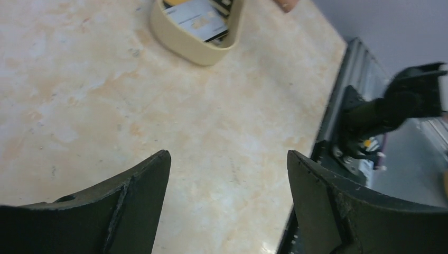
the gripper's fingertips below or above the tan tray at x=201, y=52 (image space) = Below.
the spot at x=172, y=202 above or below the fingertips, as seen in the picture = Below.
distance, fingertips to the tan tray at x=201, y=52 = 16 cm.
